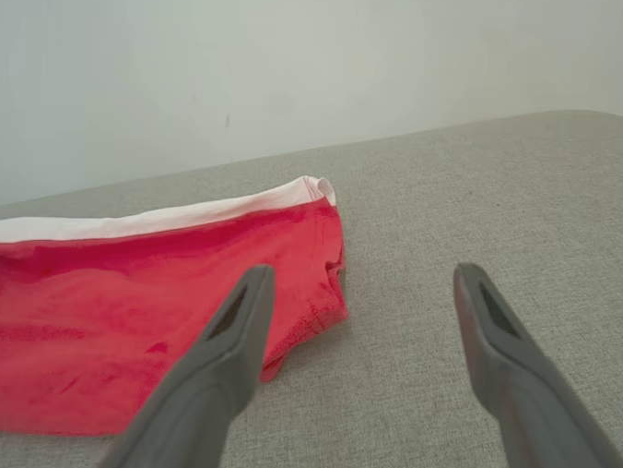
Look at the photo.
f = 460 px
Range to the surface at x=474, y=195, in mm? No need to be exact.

around 321 millimeters

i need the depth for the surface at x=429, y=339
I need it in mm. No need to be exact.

around 219 millimeters

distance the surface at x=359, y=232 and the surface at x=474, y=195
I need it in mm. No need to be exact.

around 91 millimeters

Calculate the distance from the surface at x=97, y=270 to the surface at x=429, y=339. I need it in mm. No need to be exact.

around 200 millimeters

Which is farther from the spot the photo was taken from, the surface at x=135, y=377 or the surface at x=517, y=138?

the surface at x=517, y=138

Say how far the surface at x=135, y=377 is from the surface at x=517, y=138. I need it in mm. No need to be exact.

around 358 millimeters

